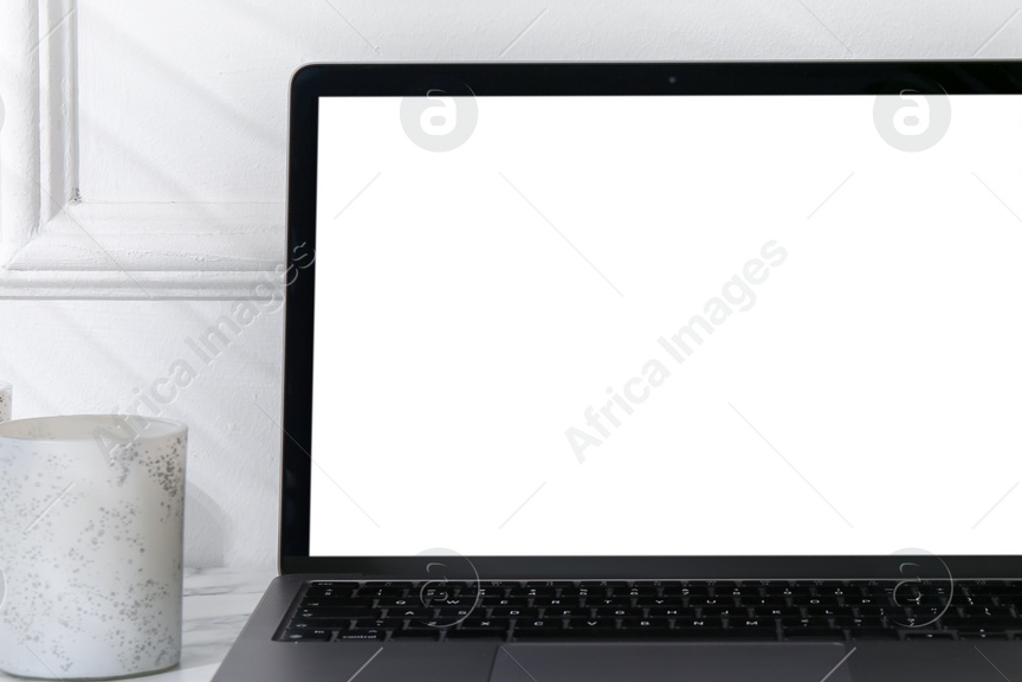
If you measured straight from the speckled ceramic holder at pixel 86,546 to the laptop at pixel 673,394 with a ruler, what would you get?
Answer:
10.0 inches
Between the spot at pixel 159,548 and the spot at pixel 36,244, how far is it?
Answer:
9.4 inches
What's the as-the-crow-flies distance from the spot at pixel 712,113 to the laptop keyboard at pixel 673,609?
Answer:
8.3 inches
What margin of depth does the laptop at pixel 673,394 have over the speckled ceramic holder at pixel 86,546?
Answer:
5.5 inches
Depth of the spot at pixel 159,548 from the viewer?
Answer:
35.6 inches
